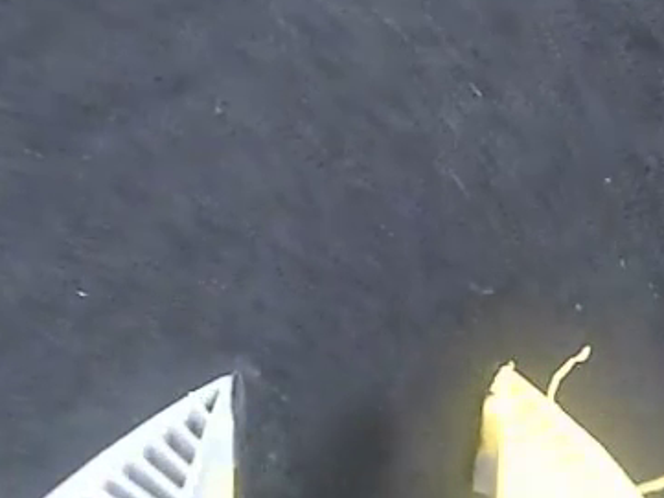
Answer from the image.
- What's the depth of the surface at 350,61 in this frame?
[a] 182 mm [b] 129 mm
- [b] 129 mm
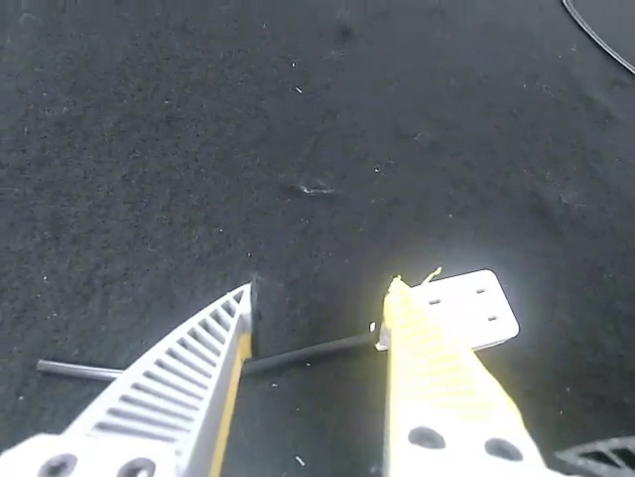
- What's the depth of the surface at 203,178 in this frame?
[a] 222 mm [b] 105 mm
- [a] 222 mm
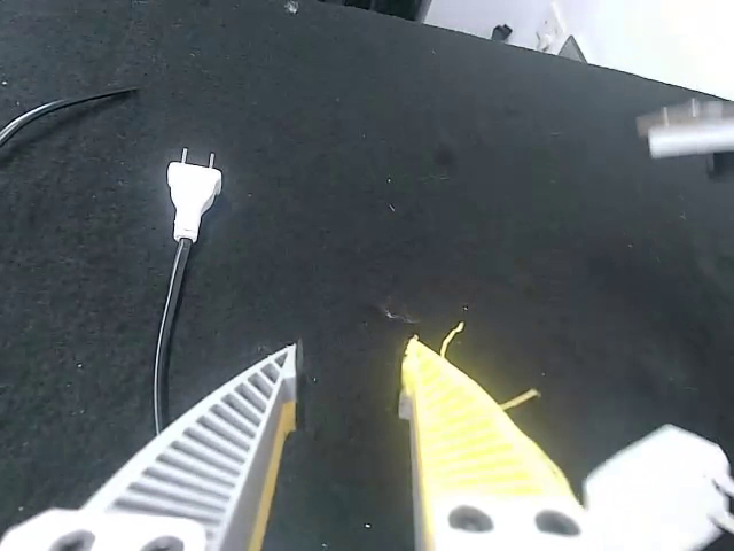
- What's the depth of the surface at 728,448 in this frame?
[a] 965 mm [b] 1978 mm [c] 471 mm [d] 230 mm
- [d] 230 mm
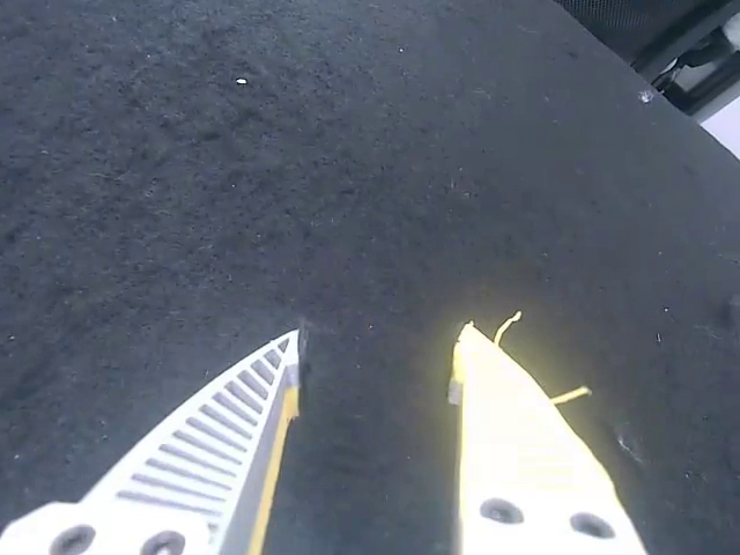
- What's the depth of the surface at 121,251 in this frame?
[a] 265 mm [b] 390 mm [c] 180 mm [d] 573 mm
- [c] 180 mm
